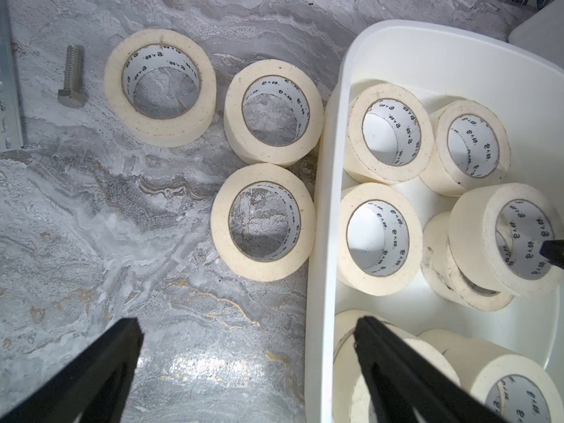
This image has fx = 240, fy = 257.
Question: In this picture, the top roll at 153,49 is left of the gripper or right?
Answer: left

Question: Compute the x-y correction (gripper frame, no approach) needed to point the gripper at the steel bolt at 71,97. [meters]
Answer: left by 0.185, up by 0.064

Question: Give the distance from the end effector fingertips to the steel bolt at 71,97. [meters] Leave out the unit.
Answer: 0.283

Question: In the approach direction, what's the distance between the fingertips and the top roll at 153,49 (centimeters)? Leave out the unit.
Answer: 23.9

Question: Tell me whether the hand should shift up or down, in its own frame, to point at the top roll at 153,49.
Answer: up

